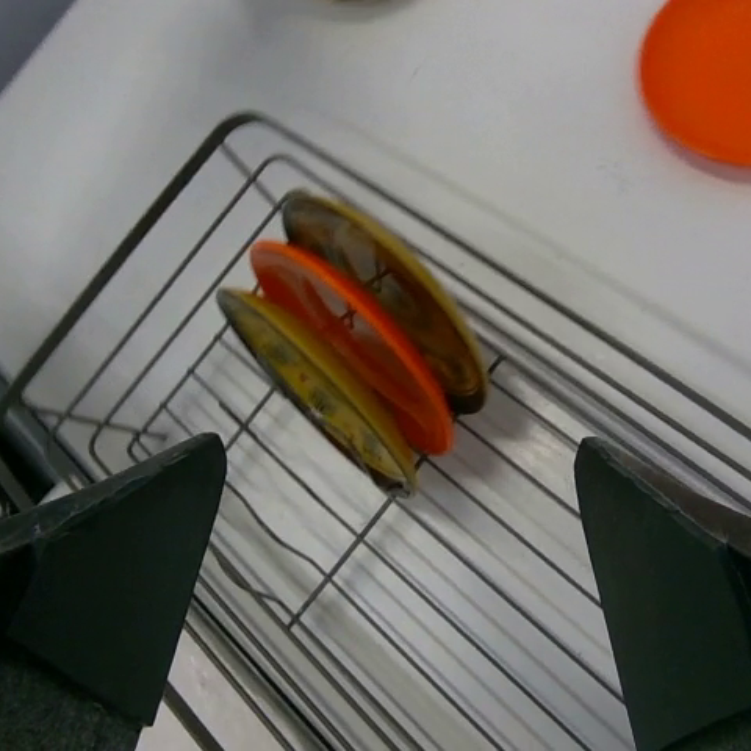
<question>Hit the dish rack at (x=532, y=470) sideways toward the nearest side edge of the frame. Which way is that, left or right?</question>
<answer>Right.</answer>
<question>To make the centring error on the dish rack at (x=532, y=470) worse, should the camera be rotated right or left?</question>
<answer>Left.</answer>
